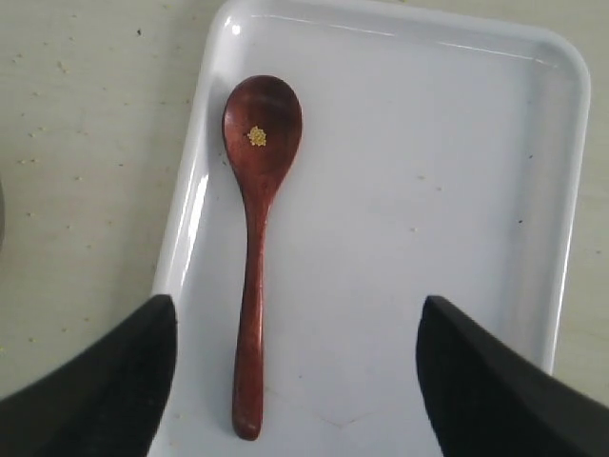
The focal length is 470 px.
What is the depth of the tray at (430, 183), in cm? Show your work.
True size ≈ 20.7 cm
Opposite edges: (170, 215), (564, 271)
Size in pixels = √((564 − 170)² + (271 − 215)²) = 398 px
Distance from the camera = focal length × true size ÷ size in pixels = 470 × 20.7 ÷ 398 = 24.4 cm
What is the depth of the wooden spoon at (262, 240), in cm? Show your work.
True size ≈ 17.7 cm
Opposite edges: (262, 75), (262, 420)
Size in pixels = 420 − 75 = 345 px
Distance from the camera = focal length × true size ÷ size in pixels = 470 × 17.7 ÷ 345 = 24.1 cm
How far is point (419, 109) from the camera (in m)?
0.262
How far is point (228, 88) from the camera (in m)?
0.265
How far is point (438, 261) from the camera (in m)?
0.248
